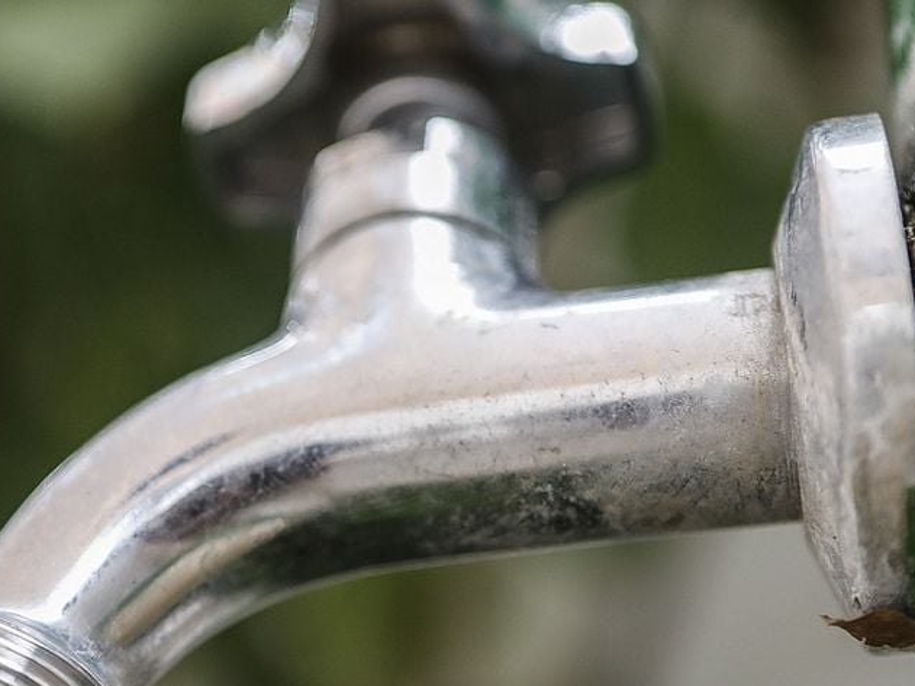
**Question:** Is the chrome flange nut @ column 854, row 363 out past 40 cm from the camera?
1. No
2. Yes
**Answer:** 1

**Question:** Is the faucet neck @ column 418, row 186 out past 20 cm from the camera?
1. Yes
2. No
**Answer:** 1

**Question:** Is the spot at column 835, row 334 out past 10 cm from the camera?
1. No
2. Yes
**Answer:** 2

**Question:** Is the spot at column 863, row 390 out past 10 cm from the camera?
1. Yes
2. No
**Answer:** 1

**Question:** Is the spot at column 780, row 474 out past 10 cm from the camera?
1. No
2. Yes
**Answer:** 2

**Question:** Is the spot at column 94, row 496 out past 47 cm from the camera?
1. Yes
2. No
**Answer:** 2

